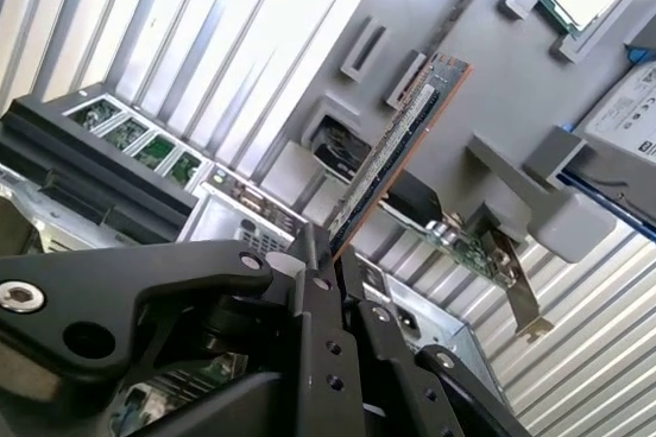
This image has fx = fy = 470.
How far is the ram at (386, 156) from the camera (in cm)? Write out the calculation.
Physical size ~ 6.1 cm
Edge pixels: (329, 241), (453, 58)
Apparent size = sqrt((453 - 329)**2 + (241 - 58)**2) = 221 px
Distance = focal length * physical size / apparent size = 470 * 6.1 / 221 = 13.0 cm
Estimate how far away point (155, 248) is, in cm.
9.4
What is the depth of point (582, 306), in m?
0.41
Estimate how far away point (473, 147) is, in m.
0.33
